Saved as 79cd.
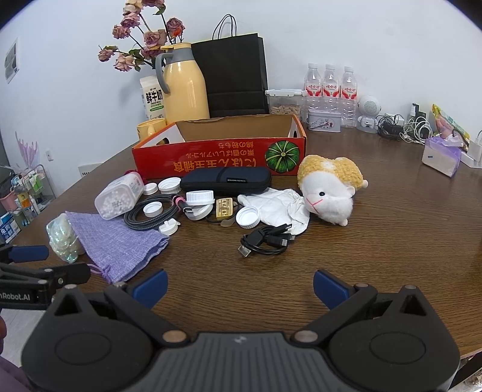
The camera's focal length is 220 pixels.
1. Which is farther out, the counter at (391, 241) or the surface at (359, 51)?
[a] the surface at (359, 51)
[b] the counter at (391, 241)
a
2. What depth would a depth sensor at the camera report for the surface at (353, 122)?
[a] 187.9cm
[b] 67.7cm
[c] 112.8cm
b
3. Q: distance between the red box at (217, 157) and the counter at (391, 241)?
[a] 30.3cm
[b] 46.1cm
a
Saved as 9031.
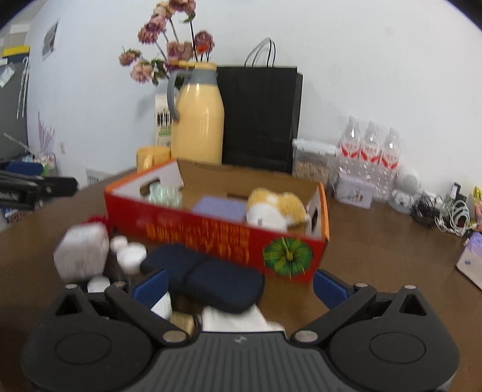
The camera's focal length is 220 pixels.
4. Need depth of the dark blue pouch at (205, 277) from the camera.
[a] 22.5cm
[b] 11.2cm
a
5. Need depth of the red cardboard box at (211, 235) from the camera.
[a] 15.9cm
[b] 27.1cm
b
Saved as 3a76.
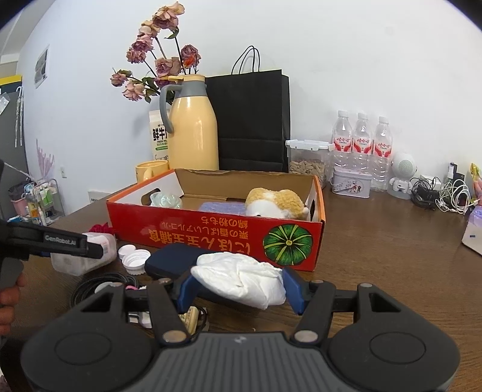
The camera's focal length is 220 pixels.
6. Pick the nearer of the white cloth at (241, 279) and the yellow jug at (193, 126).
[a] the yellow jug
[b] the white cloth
b
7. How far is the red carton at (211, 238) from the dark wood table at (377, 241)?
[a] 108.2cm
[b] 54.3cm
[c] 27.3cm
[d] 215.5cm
c
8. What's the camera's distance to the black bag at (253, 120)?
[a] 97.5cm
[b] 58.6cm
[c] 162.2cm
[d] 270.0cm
b
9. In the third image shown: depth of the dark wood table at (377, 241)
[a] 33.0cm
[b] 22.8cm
a
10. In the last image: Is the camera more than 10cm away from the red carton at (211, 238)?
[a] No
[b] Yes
b
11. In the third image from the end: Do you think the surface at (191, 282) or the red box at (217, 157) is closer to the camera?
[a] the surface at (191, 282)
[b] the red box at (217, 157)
a
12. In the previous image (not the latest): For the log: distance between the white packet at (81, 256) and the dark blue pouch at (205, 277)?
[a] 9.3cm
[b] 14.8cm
b
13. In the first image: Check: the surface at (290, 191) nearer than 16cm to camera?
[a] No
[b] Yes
a
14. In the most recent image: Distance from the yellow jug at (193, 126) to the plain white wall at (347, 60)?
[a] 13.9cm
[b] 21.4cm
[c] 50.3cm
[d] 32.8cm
c
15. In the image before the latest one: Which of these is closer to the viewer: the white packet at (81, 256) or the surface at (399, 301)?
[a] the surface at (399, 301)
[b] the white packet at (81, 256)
a
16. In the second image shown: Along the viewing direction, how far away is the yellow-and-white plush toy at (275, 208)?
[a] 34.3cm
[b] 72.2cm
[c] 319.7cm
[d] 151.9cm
a
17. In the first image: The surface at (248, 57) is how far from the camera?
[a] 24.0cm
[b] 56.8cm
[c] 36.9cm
b
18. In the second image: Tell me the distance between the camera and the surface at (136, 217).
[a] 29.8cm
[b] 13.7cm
a
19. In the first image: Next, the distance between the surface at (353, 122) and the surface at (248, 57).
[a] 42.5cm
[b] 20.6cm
a
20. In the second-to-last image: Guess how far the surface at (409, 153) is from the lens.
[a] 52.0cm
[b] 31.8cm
a
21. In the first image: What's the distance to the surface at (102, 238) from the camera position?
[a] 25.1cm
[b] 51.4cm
a
